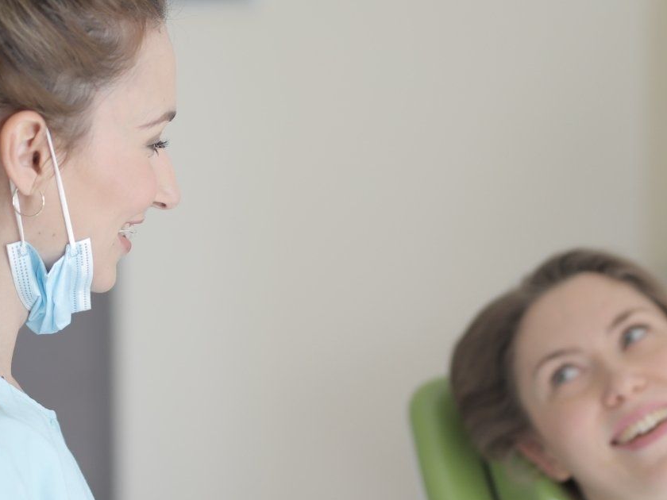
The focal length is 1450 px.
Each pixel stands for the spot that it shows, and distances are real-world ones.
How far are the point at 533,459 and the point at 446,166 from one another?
3.92ft

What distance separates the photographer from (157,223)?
253 cm

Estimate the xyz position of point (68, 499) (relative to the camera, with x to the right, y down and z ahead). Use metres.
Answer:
(-0.17, 0.16, 0.95)

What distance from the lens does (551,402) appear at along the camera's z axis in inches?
59.3

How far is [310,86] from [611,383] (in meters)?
1.23

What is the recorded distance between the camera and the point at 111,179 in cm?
100

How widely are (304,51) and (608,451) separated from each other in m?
1.29

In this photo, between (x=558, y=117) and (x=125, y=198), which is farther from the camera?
(x=558, y=117)

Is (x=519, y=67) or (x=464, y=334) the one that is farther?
(x=519, y=67)

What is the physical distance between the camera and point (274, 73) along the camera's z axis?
8.43 ft

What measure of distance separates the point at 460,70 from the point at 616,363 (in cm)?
125

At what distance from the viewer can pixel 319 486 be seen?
8.71 feet

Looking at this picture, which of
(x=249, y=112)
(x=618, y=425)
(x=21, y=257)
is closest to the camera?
(x=21, y=257)

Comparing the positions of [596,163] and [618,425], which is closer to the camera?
[618,425]

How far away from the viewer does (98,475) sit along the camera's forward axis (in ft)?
8.56

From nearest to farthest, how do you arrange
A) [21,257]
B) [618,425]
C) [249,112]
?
[21,257] → [618,425] → [249,112]

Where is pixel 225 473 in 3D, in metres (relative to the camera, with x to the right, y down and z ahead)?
(-0.19, 0.40, 2.61)

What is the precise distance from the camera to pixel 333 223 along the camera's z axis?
2.63 m

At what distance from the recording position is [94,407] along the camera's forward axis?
8.50 feet

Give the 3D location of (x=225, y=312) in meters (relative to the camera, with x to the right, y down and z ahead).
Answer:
(-0.19, 0.11, 2.58)

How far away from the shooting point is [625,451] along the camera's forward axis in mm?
1464

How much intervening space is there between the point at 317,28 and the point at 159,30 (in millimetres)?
1569

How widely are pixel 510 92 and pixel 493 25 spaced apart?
126 millimetres
